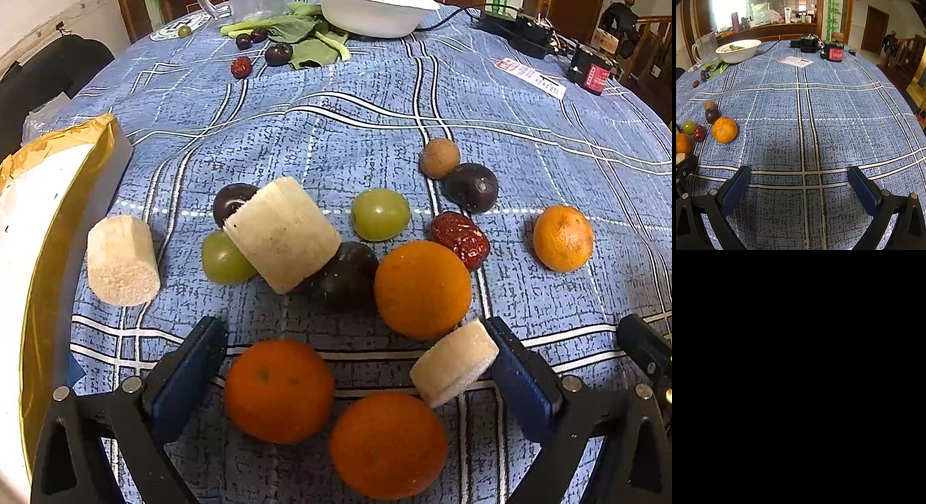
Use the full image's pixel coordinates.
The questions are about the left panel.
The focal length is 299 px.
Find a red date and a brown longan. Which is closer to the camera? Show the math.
Red date: pixel (460, 238), depth ≈ 11.8 cm
Brown longan: pixel (440, 158), depth ≈ 14.6 cm
Comparison: 11.8 < 14.6
Answer: red date
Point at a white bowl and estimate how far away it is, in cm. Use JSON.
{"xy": [376, 10], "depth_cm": 23.6}
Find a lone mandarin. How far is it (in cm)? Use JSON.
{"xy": [563, 236], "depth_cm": 11.0}
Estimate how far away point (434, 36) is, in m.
0.299
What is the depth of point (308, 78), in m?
0.209
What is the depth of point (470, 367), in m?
0.079
